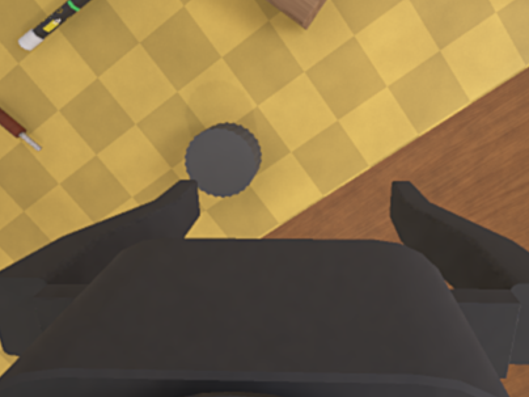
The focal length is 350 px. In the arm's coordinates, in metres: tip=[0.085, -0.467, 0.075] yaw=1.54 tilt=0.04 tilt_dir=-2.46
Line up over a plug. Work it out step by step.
Plug: at (7, 122)
Where the gripper would land: (305, 149)
Error right in the picture ≈ -0.224 m
Error up in the picture ≈ 0.022 m
Picture right, in the arm's axes = (cos(yaw), sin(yaw)) = (cos(1.54), sin(1.54)) = (0.031, 1.000)
Picture up, in the arm's axes = (-sin(yaw), cos(yaw)) = (-1.000, 0.031)
Move = error right · picture right + error up · picture up = -0.224 · (0.031, 1.000) + 0.022 · (-1.000, 0.031) = (-0.029, -0.223) m
New position = tip + move = (0.085, -0.467) + (-0.029, -0.223) = (0.056, -0.690) m
Length of the move = √((-0.029)² + (-0.223)²) = 0.225 m
Lined up to begin with (within 0.02 m)? 0.225 ≥ 0.02, so no
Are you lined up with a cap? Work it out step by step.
Cap: at (223, 159)
Where the gripper would land: (305, 149)
Error right in the picture ≈ -0.056 m
Error up in the picture ≈ -0.001 m
Picture right, in the arm's axes = (cos(yaw), sin(yaw)) = (cos(1.54), sin(1.54)) = (0.031, 1.000)
Picture up, in the arm's axes = (-sin(yaw), cos(yaw)) = (-1.000, 0.031)
Move = error right · picture right + error up · picture up = -0.056 · (0.031, 1.000) + (-0.001) · (-1.000, 0.031) = (-0.001, -0.056) m
New position = tip + move = (0.085, -0.467) + (-0.001, -0.056) = (0.084, -0.523) m
Length of the move = √((-0.001)² + (-0.056)²) = 0.056 m
Lined up (within 0.02 m)? 0.056 ≥ 0.02, so no
